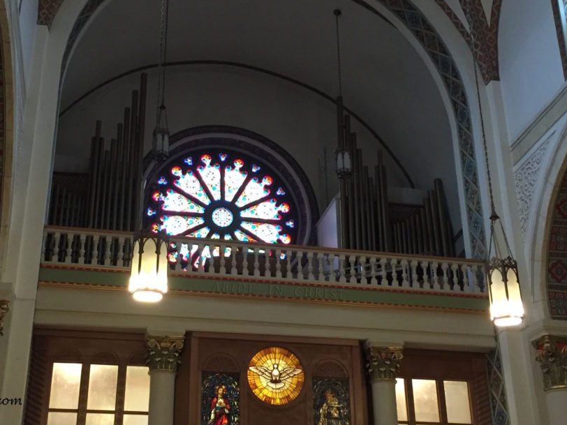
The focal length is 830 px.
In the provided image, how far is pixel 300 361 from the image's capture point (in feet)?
33.5

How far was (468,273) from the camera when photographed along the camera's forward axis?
11.2 meters

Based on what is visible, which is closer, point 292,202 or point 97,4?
point 97,4

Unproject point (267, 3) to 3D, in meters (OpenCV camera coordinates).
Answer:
(-0.27, -3.43, 13.79)

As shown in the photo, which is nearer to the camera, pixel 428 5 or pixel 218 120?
pixel 428 5

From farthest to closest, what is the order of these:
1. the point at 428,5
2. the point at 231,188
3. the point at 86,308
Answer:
the point at 231,188, the point at 428,5, the point at 86,308

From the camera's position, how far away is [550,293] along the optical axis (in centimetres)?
1044

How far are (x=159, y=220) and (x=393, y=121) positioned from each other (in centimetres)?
463

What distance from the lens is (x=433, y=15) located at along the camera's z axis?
12081 millimetres

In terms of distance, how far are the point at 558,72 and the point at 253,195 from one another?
20.7 ft

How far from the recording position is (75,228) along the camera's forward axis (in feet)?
33.1

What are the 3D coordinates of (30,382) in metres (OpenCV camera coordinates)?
(-2.92, 1.97, 9.52)

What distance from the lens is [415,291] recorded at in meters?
10.7

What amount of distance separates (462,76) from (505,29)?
33.1 inches

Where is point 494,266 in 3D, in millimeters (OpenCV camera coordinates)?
(1833, 475, 7326)

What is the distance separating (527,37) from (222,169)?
6.06 meters

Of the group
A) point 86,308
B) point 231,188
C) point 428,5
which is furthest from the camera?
point 231,188

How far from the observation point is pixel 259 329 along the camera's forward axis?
10.1 metres

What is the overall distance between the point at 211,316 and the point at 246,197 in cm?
518

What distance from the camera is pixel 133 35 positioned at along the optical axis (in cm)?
1407

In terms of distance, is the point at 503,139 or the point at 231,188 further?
the point at 231,188

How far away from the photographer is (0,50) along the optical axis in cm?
811

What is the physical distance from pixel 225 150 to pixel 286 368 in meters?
6.06
